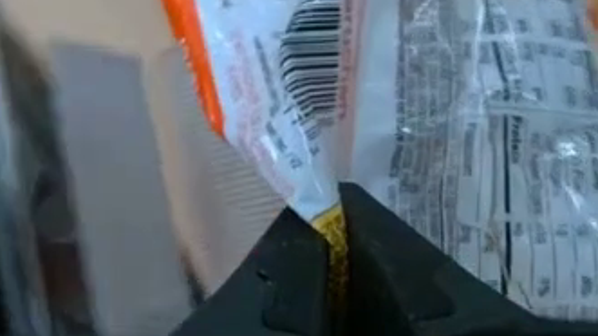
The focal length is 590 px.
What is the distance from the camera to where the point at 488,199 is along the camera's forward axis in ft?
0.40

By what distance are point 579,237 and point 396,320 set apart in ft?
0.25

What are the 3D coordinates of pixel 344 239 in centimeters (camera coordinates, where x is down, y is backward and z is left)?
(1.0, -8.7, -0.6)

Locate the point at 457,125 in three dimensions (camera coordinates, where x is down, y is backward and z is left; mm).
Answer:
(-9, -122, -32)

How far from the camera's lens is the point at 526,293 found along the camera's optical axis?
122 millimetres

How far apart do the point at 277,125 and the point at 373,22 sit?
0.102ft

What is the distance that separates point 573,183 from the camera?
0.13 meters

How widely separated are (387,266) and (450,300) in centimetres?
1.0

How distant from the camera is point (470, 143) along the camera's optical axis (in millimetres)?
123

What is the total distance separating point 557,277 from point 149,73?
0.665 feet

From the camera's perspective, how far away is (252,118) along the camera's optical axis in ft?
0.33

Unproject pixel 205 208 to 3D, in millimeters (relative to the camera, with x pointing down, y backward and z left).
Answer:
(18, -272, 44)

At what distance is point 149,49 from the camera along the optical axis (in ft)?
0.89

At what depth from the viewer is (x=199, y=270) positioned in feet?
0.90

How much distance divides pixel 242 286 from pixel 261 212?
0.20 metres

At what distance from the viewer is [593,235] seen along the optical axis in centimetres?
12.8

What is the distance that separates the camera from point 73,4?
0.27 m

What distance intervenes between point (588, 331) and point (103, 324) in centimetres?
17.5
